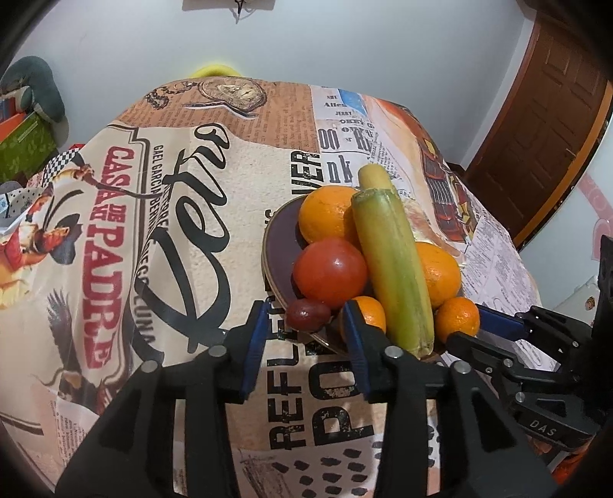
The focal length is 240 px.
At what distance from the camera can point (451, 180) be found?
359 mm

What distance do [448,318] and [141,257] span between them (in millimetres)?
231

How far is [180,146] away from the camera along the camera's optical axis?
0.24 meters

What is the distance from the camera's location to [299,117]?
1.185 ft

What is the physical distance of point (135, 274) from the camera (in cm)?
13.8

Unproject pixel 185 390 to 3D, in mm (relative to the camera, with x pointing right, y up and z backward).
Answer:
(-41, -48, -61)

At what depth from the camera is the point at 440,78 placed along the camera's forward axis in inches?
42.35

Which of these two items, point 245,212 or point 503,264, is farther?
point 503,264

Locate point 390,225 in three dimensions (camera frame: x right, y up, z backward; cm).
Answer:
(5.0, 1.3, -13.5)

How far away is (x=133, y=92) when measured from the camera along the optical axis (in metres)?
0.72

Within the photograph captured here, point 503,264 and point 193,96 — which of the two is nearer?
point 503,264

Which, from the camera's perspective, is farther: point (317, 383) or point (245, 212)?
point (245, 212)

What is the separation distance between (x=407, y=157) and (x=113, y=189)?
413mm

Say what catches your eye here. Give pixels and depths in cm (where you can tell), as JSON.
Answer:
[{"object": "brown door", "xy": [544, 126]}, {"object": "tomato", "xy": [330, 268], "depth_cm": 13.9}, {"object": "mandarin", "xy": [456, 320], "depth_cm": 13.3}, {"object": "dark brown plate", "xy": [280, 245], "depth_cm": 18.1}, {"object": "green stalk", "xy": [395, 264], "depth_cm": 13.2}, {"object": "dark red plum", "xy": [308, 315], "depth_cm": 12.8}]

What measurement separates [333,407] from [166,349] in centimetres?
11.6

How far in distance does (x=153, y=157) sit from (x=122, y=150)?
48 millimetres

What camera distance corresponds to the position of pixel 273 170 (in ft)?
0.90

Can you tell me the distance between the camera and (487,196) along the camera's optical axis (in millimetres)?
1612
